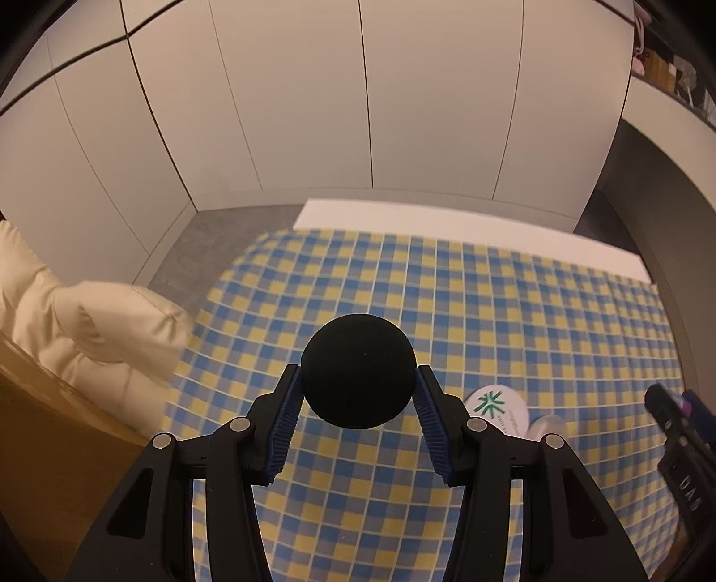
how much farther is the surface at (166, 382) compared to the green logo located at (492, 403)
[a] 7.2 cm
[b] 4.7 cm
[a]
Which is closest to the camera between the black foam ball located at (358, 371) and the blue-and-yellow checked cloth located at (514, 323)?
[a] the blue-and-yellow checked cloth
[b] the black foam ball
[b]
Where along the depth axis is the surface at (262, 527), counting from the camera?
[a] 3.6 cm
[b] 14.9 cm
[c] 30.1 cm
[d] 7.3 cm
[b]
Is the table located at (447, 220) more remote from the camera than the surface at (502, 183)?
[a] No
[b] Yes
[a]
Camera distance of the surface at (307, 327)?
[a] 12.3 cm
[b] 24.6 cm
[b]
